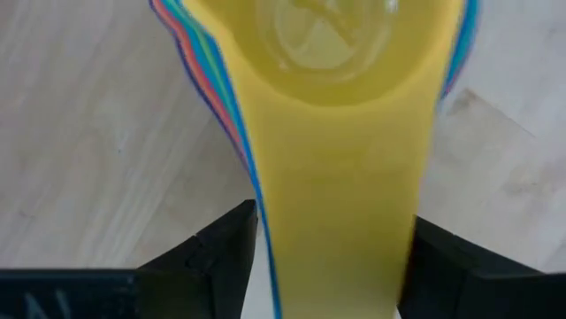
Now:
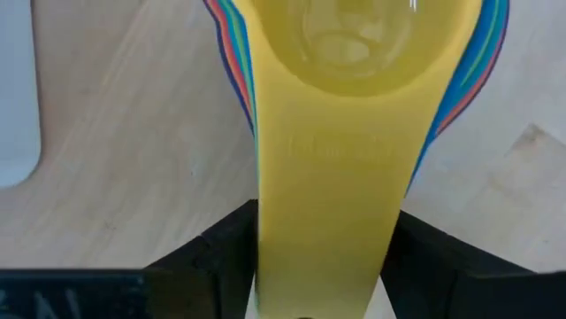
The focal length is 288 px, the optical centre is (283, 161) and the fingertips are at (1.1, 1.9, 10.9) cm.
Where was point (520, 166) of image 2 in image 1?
[457, 132]
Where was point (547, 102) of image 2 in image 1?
[479, 66]
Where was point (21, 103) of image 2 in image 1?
out of view
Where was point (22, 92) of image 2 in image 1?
out of view
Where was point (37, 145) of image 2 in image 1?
out of view
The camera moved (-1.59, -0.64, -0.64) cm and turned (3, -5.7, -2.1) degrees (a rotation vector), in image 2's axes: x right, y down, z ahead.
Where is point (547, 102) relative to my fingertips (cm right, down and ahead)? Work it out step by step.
Match in image 1: (479, 66)
Lens distortion: small
Without the rotation = (479, 66) rotated by (-3, 5.7, 2.1) degrees = (524, 84)
Disparity in x = 524 - 547 = -23 px
Pixels from centre = 524 - 283 = 241 px
Depth = (focal length * move right - pixels from centre * move ahead) / disparity = (288 * (-1.59) - 241 * (-0.64)) / (-23) = (-457.92 - (-154.24)) / (-23) = -303.68 / (-23) = 13.2 cm
Right of the camera = (x - centre x) * depth / focal length = (547 - 283) * 13.2 / 288 = 12.1 cm
Down from the camera = (y - centre y) * depth / focal length = (102 - 161) * 13.2 / 288 = -2.7 cm
Offset = (right, down, depth) - fingertips = (12.1, -2.7, 13.2) - (1.1, 1.9, 10.9) = (11.0, -4.6, 2.3) cm
Is that point where the fingertips would close? no
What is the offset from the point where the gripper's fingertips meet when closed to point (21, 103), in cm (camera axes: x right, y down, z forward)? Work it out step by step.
Match in image 1: out of view, so can't triangulate
Depth by eye ≈ 13.7 cm
Right of the camera = (x - centre x) * depth / focal length = (21 - 283) * 13.7 / 288 = -12.5 cm
Down from the camera = (y - centre y) * depth / focal length = (103 - 161) * 13.7 / 288 = -2.8 cm
Offset = (right, down, depth) - fingertips = (-12.5, -2.8, 13.7) - (1.1, 1.9, 10.9) = (-13.6, -4.7, 2.8) cm
Is that point where the fingertips would close? no
